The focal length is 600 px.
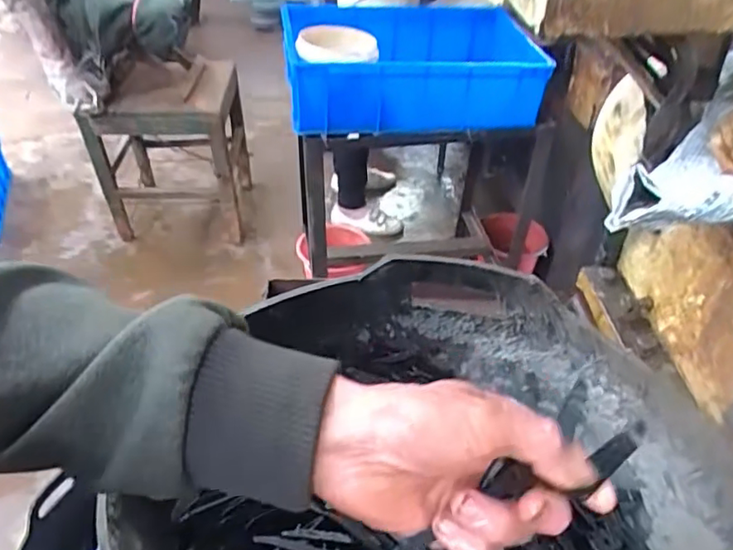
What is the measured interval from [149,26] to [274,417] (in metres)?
1.637

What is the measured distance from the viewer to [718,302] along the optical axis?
54.3cm

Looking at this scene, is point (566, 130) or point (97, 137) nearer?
point (566, 130)

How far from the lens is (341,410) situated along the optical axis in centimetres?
27.4

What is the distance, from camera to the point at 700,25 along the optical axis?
38.9cm

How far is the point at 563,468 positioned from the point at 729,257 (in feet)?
1.152

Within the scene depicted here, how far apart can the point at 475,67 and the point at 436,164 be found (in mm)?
1309

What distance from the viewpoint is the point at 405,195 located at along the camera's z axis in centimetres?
226.3

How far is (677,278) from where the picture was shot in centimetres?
60.9

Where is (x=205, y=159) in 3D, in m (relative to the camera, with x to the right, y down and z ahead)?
(-0.606, -0.436, 2.269)

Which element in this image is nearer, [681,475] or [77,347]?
[77,347]

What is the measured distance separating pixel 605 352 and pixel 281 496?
13.20 inches

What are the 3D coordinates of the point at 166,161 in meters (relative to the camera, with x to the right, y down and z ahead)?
(-0.793, -0.448, 2.383)

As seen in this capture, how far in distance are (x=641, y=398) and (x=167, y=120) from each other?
1621mm

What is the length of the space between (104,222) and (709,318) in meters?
2.192

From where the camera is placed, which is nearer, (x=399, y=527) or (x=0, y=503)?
(x=399, y=527)

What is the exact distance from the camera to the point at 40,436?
0.279 meters

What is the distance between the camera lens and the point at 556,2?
0.370 meters

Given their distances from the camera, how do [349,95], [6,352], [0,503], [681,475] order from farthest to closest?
[0,503] > [349,95] > [681,475] > [6,352]

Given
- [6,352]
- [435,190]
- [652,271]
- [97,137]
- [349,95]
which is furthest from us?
[435,190]

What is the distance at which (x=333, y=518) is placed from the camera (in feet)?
1.425

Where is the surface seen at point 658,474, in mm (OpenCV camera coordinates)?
(239, 163, 485)

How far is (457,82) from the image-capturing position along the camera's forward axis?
3.677ft
